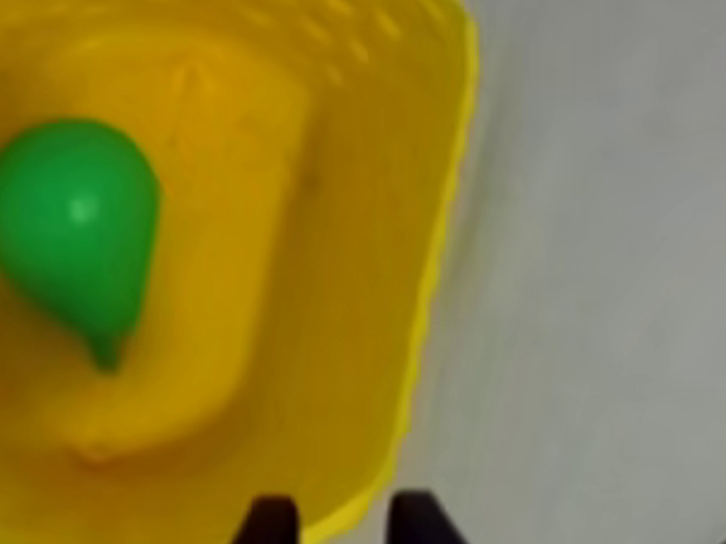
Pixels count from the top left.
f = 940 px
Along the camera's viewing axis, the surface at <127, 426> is thirty-seven centimetres out.
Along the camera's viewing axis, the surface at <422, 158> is thirty-one centimetres out.
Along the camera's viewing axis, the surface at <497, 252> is forty-one centimetres out.
